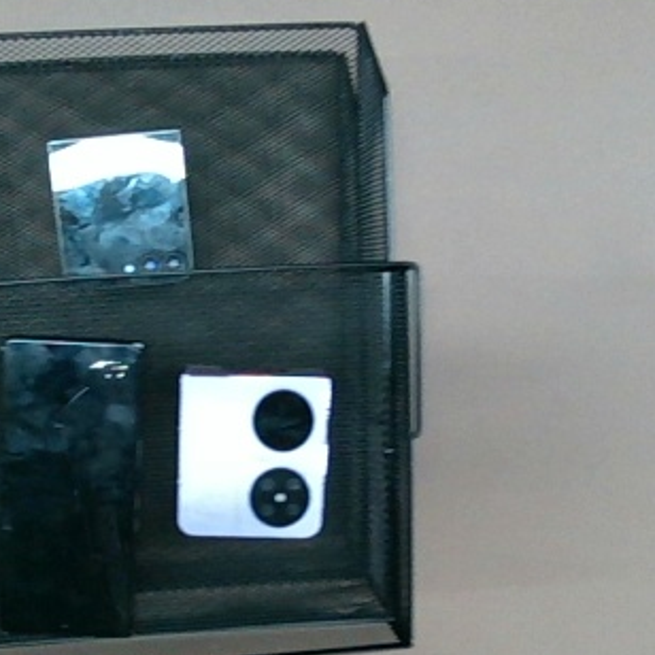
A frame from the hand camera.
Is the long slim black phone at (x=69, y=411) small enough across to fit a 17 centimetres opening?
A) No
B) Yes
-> B
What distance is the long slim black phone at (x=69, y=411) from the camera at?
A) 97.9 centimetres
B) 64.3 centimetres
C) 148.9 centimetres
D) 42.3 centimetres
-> D
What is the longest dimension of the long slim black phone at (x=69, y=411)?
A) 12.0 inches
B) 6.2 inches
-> B
